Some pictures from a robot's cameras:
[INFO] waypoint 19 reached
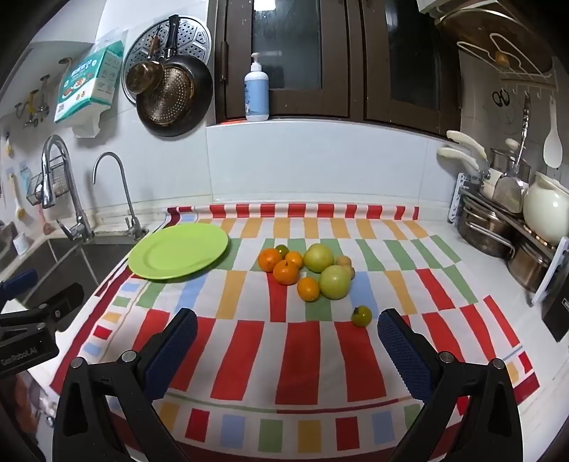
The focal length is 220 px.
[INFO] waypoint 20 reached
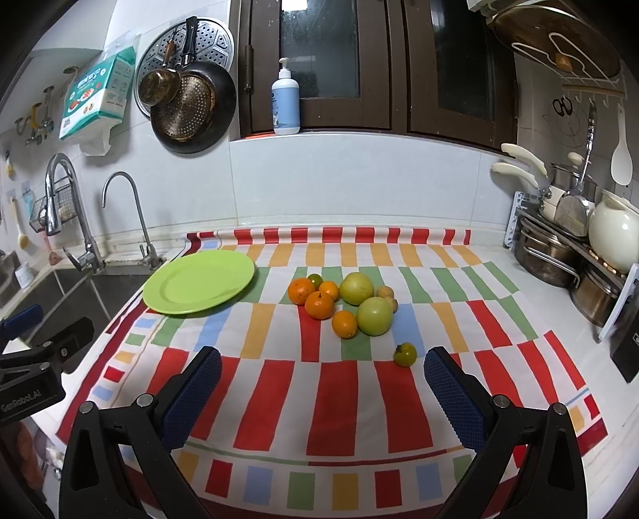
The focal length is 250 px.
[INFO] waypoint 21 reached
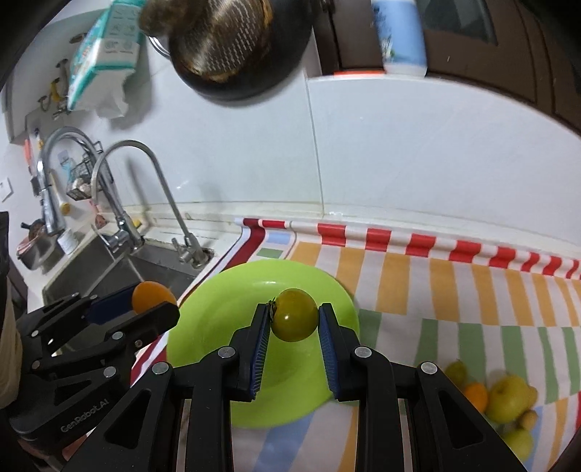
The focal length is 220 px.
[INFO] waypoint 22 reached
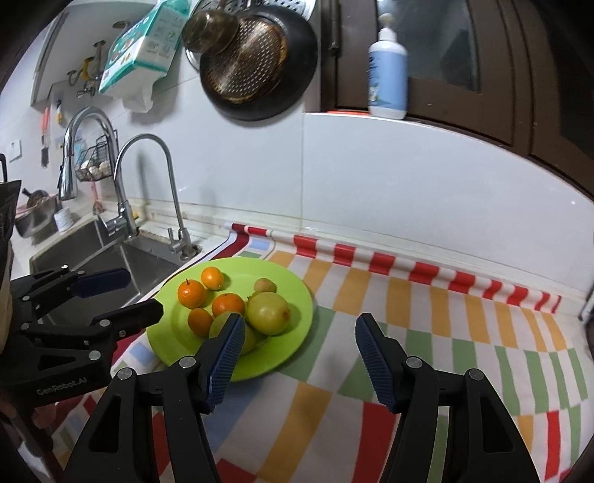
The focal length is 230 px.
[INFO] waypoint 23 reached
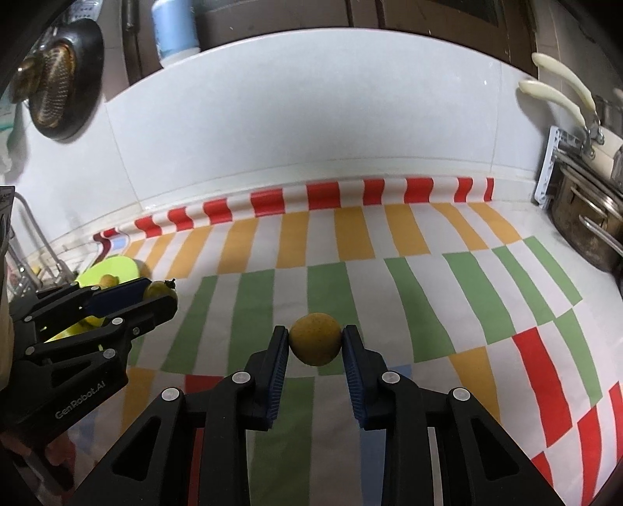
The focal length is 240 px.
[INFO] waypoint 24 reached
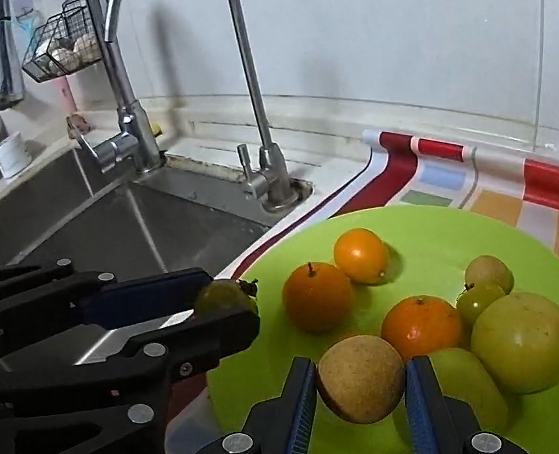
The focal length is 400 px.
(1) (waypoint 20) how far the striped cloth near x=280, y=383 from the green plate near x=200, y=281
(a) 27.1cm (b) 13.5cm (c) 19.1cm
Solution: (a)
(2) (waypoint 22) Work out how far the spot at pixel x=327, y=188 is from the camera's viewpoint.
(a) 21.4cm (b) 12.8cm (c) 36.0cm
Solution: (c)
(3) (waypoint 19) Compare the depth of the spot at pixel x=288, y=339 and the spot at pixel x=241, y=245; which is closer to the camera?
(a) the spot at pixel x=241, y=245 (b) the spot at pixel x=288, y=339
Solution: (b)
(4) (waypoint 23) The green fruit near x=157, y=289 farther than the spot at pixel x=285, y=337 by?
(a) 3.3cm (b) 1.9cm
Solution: (a)
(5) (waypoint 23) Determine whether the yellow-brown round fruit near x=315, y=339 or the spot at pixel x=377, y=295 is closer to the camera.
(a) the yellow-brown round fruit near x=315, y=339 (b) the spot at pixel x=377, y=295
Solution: (a)
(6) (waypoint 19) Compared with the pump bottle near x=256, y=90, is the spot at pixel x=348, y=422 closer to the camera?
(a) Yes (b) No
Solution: (a)
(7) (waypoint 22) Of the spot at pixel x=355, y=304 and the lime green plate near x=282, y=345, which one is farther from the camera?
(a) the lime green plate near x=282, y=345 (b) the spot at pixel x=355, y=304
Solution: (b)
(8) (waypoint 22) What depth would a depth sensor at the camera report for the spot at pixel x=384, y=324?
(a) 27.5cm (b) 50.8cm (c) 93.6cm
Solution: (a)
